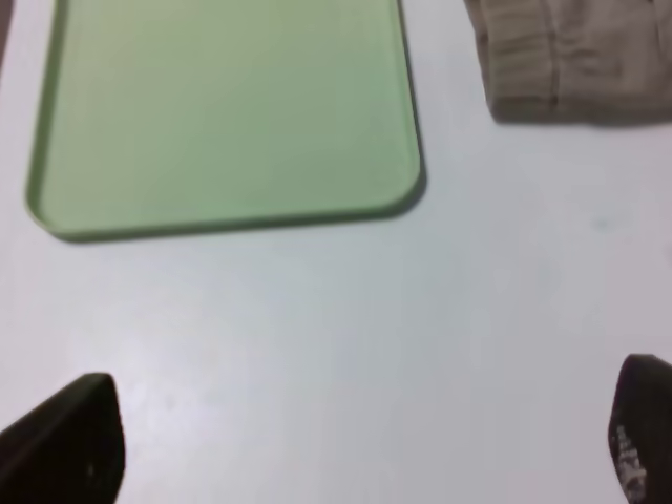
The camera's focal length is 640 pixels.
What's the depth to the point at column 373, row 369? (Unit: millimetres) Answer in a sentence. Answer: Looking through the camera, the point at column 373, row 369 is about 380 millimetres away.
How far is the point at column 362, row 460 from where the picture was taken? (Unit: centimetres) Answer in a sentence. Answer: Along the camera's viewing axis, the point at column 362, row 460 is 35.8 centimetres out.
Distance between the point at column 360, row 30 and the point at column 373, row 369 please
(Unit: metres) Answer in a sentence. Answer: The point at column 360, row 30 and the point at column 373, row 369 sit about 0.254 metres from each other.
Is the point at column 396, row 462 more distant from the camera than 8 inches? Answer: Yes
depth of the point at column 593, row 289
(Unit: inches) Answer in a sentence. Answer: The z-distance from the camera to the point at column 593, row 289 is 15.6 inches.
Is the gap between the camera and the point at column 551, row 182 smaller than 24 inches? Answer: Yes
